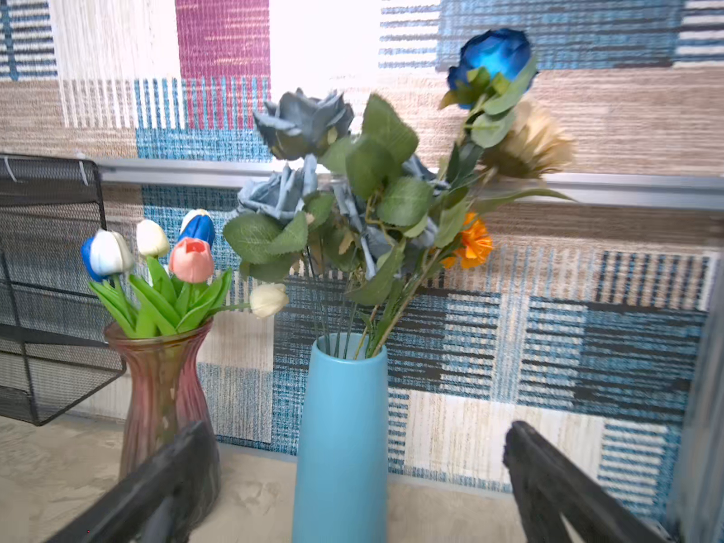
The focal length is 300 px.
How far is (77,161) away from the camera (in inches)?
15.59

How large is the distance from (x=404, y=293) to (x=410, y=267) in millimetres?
30

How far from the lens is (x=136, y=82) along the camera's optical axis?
1.399 ft

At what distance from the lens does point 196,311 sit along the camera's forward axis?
0.30m

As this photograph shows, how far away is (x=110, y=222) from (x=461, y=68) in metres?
0.54

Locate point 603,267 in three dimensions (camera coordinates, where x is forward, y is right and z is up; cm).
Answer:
(38.6, 30.2, 0.5)

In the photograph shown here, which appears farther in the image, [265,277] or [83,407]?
[83,407]

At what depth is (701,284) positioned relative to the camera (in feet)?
1.22

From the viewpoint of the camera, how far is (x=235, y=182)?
386 millimetres

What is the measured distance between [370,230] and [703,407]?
464 millimetres

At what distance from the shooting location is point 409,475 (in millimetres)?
462

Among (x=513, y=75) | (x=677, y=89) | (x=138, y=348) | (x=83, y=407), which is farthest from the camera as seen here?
(x=83, y=407)

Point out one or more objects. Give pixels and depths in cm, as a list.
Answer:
- blue vase [341,442]: 26.9 cm

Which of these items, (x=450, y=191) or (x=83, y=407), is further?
(x=83, y=407)

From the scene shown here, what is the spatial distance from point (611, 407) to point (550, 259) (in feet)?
0.66

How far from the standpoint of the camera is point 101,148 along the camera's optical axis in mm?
454

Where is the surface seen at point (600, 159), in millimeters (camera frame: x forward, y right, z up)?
(363, 281, 124)

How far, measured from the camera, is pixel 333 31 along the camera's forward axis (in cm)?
37.8
